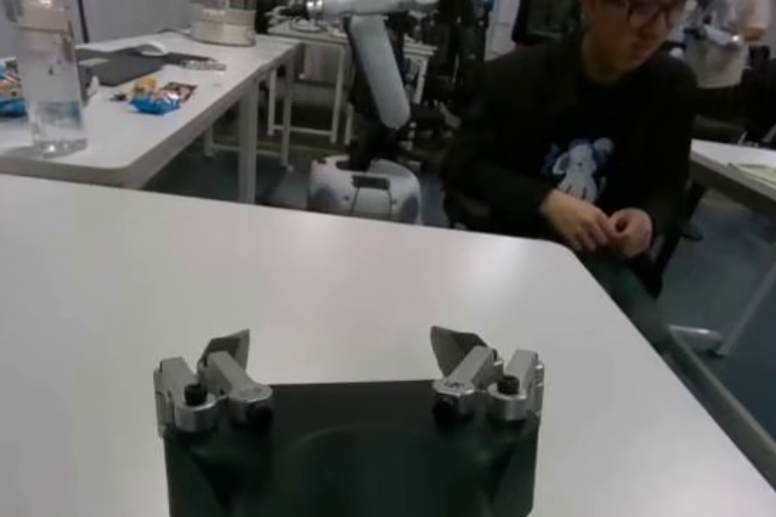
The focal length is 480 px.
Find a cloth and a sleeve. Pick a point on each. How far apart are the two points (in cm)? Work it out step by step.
Cloth: pixel (530, 99), depth ≈ 102.8 cm
Sleeve: pixel (477, 175), depth ≈ 106.2 cm
Offset across the image ≈ 19.2 cm
Depth offset = 106.2 − 102.8 = 3.4 cm
Total distance = √(offset across the image² + depth offset²) = √(19.2² + 3.4²) = 19.5 cm
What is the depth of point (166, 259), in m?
0.46
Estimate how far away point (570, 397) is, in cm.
36.0
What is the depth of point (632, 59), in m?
0.91
